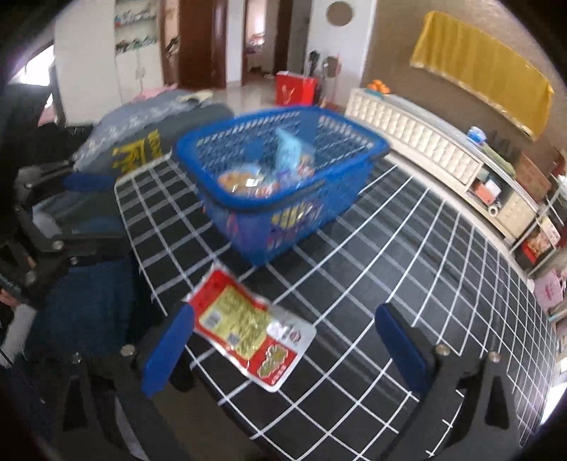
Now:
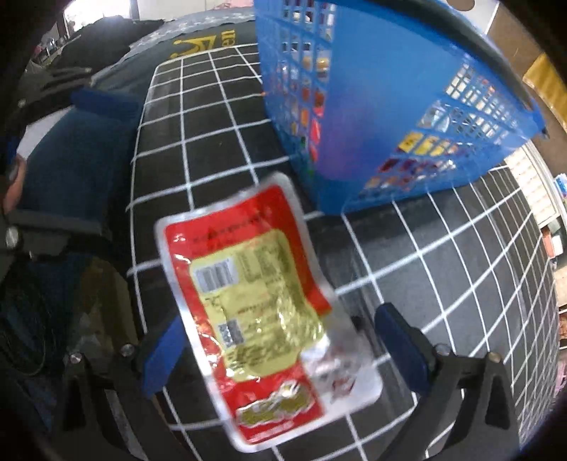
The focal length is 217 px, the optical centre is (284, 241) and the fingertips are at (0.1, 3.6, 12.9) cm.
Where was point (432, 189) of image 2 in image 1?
[318, 226]
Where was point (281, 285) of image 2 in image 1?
[242, 308]
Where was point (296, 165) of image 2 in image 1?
[235, 247]
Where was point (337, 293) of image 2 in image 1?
[275, 302]
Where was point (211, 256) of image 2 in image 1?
[205, 312]
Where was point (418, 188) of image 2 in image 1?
[303, 234]
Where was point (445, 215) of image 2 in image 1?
[333, 236]
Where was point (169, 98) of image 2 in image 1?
[141, 220]
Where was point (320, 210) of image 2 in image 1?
[254, 265]
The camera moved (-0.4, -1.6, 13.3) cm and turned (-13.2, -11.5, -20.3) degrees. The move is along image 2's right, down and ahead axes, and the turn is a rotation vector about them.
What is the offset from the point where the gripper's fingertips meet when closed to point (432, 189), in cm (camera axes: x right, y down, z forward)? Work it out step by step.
In image 1: (318, 226)
Lens distortion: too large to triangulate
Depth by eye: about 15.3 cm
Right of the camera: about 12.9 cm
Down from the camera: about -4.5 cm
Offset = (right, down, depth) - fingertips = (12.9, -4.5, 15.3) - (0.1, 3.6, 12.9) = (12.8, -8.1, 2.4) cm
Between the fingers? no
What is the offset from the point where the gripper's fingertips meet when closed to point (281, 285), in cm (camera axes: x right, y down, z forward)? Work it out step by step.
In image 1: (242, 308)
Lens distortion: too large to triangulate
Depth by eye: about 11.7 cm
Right of the camera = (x - centre x) * depth / focal length = (281 - 284) * 11.7 / 217 = -0.2 cm
Down from the camera = (y - centre y) * depth / focal length = (285 - 241) * 11.7 / 217 = 2.4 cm
Offset = (right, down, depth) - fingertips = (-0.2, 2.4, 11.7) - (0.1, 3.6, 12.9) = (-0.3, -1.2, -1.2) cm
Between the fingers? maybe
